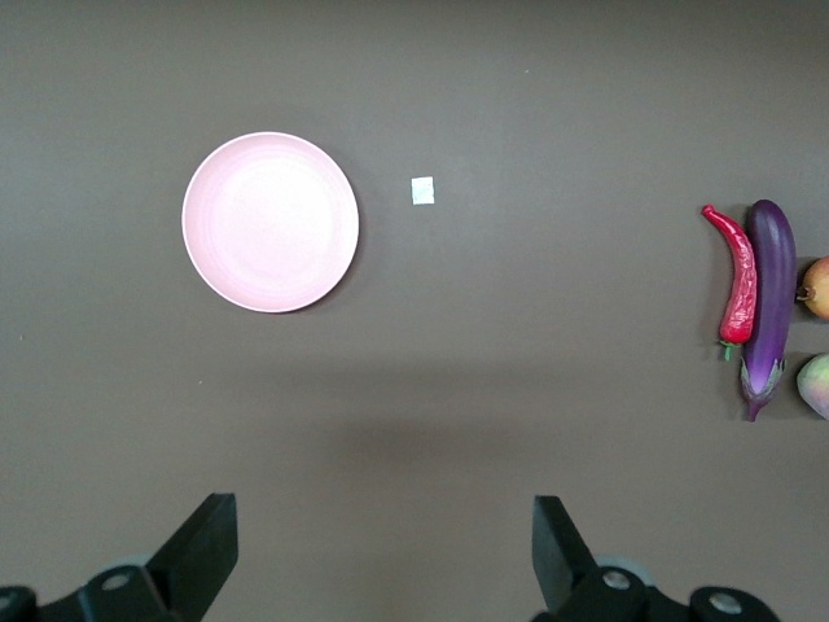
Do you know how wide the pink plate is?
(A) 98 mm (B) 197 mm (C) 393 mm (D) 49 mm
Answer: (B)
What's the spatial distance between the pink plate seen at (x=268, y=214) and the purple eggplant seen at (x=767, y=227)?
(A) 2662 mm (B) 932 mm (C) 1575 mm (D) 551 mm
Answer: (D)
